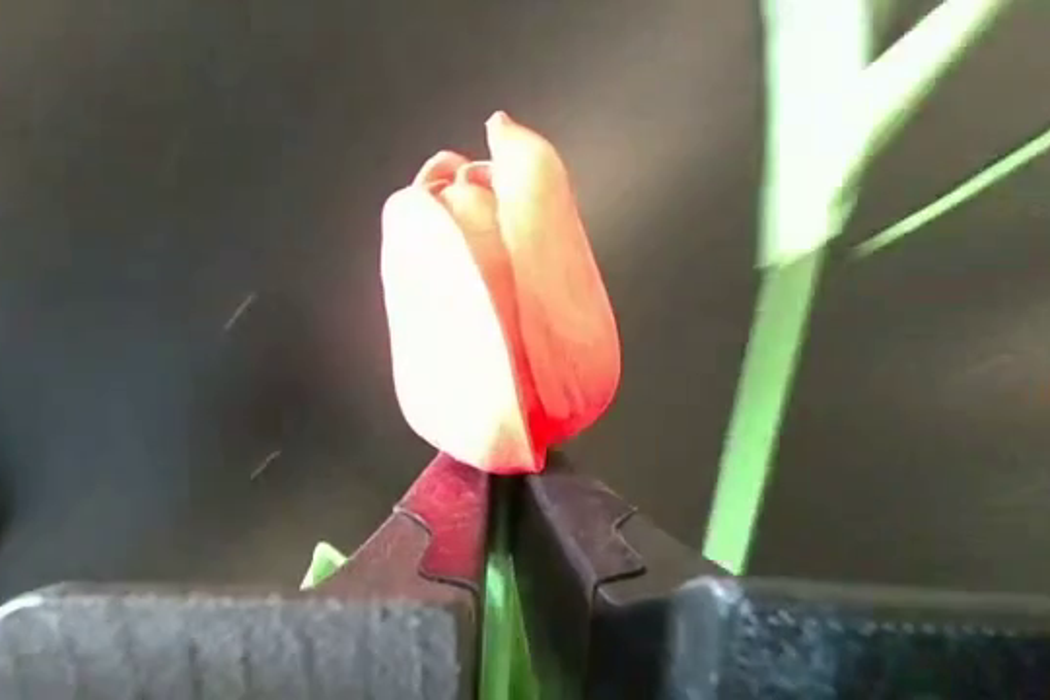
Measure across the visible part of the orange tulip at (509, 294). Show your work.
Actual size ≈ 2.8 cm
Edges: (389, 335), (595, 266)
Apparent size = √((595 - 389)² + (335 - 266)²) = 217 px
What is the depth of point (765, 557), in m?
0.213
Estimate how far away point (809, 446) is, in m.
0.216
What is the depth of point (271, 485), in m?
0.177
